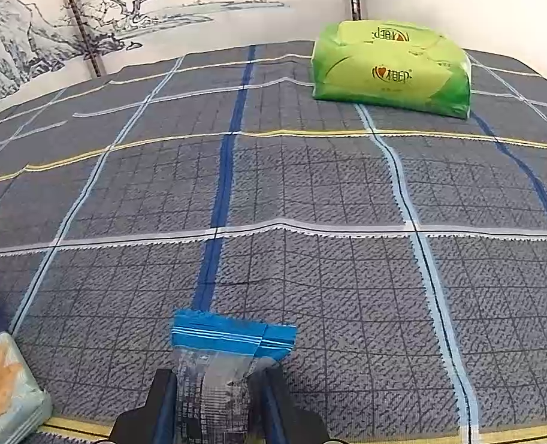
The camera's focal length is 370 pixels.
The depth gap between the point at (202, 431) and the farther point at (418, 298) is six centimetres.
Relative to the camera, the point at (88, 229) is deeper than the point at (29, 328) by five centimetres.
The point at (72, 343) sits fourteen centimetres from the camera.
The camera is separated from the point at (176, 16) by fifty-seven centimetres.
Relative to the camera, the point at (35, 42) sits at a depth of fifty-seven centimetres.
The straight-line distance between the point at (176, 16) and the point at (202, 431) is sixty-six centimetres.
